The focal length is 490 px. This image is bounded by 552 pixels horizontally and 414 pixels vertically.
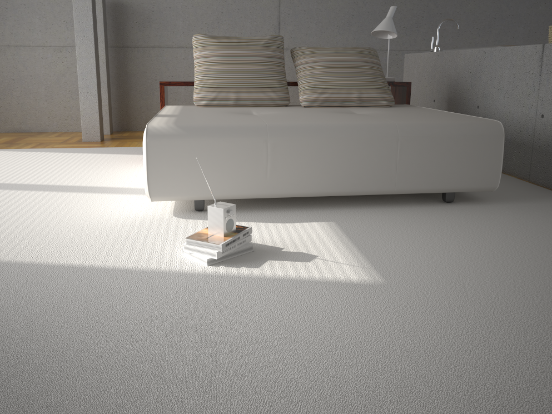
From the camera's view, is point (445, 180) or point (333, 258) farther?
point (445, 180)

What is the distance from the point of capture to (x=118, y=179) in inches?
145

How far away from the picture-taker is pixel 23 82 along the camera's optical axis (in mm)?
6126

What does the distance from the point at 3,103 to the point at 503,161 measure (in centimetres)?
583

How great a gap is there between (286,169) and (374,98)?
152 centimetres

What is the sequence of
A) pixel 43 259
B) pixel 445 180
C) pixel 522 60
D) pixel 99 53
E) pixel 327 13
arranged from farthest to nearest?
pixel 327 13, pixel 99 53, pixel 522 60, pixel 445 180, pixel 43 259

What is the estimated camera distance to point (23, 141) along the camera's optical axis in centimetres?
554

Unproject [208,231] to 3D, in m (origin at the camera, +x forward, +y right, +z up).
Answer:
(2.22, -0.30, -0.11)

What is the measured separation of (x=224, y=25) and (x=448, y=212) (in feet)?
14.7

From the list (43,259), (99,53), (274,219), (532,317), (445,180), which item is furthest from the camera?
(99,53)

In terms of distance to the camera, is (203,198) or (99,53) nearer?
(203,198)

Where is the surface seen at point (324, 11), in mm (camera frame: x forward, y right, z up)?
(6411, 650, 2622)

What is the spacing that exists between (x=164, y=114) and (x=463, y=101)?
285 centimetres

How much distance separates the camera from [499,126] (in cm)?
296

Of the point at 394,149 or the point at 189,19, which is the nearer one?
the point at 394,149

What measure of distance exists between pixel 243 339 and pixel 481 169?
6.78ft

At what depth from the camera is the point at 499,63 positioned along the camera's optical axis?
13.1ft

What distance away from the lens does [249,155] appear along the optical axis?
2762 mm

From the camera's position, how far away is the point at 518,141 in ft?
12.5

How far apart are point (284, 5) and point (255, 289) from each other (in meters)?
5.33

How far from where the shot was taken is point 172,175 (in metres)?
2.73

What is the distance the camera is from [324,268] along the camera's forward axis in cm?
210

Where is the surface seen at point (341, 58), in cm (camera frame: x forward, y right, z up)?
(407, 56, 125)
